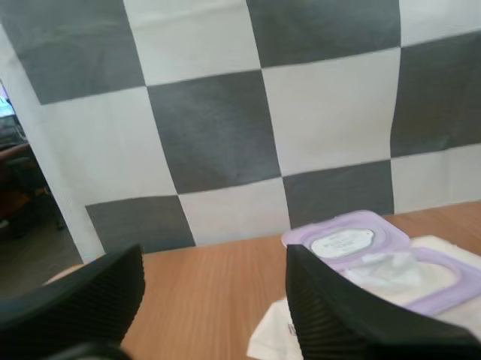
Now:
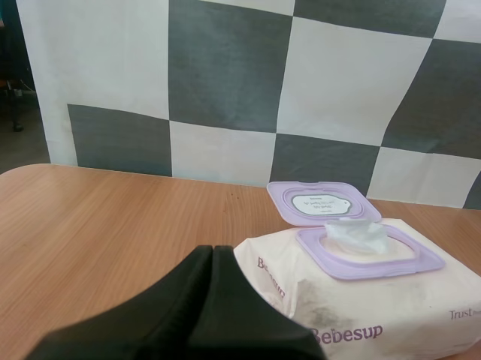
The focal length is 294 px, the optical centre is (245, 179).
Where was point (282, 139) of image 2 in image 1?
[289, 181]
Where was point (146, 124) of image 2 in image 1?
[158, 204]
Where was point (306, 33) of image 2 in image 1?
[279, 79]
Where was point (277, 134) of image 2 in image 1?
[283, 177]
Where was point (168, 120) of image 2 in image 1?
[177, 195]
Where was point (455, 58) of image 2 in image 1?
[431, 56]
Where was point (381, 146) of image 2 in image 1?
[391, 158]
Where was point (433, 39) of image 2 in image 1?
[401, 48]
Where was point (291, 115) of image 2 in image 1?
[291, 155]
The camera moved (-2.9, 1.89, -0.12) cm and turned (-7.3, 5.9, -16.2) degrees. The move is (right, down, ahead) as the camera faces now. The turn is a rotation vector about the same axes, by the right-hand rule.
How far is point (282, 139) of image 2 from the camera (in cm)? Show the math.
Match in image 1: (289, 181)
Lens distortion: small
Corrected for the turn = (289, 181) rotated by (7.3, -5.9, 16.2) degrees = (262, 152)
Shift in x = 262 - 282 = -20 px
Pixels from centre = 262 - 245 = 17 px
Depth = (focal length * move right - pixels from centre * move ahead) / shift = (294 * (-2.9) - 17 * (-0.12)) / (-20) = (-852.6 - (-2.04)) / (-20) = -850.56 / (-20) = 42.5 cm
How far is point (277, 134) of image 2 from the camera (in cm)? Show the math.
Match in image 1: (283, 177)
Lens distortion: small
Corrected for the turn = (283, 177) rotated by (7.3, -5.9, 16.2) degrees = (257, 146)
Shift in x = 257 - 277 = -20 px
Pixels from centre = 257 - 245 = 12 px
Depth = (focal length * move right - pixels from centre * move ahead) / shift = (294 * (-2.9) - 12 * (-0.12)) / (-20) = (-852.6 - (-1.44)) / (-20) = -851.16 / (-20) = 42.6 cm
